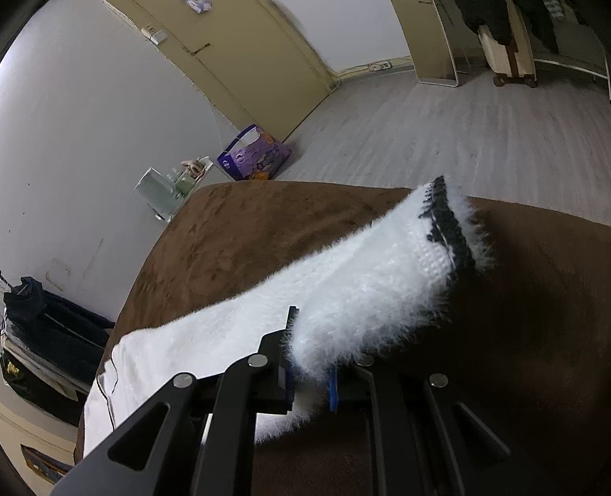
Operator: does pixel (267,263) sit closer to the lens than the pale wood floor at (446,139) does
Write 1 for yes and 0 for no.
Robot: 1
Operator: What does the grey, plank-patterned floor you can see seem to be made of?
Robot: Wood
Operator: checking depth order, pixel (464,92) or pixel (111,288) nearer the camera?
Robot: Pixel (464,92) is nearer the lens.
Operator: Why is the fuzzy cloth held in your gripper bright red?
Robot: It isn't red; it's white.
Operator: Which of the two, the purple bag at (253,153) or pixel (284,434), is further from the camera?
Robot: The purple bag at (253,153), by depth.
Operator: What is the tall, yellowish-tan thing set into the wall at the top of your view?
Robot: Door
Operator: Not the pixel distance, the real one: how far is the purple bag at (253,153) from pixel (464,92), in m?
Robot: About 1.215 m.
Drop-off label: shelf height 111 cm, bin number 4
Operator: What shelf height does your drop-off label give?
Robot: 111 cm
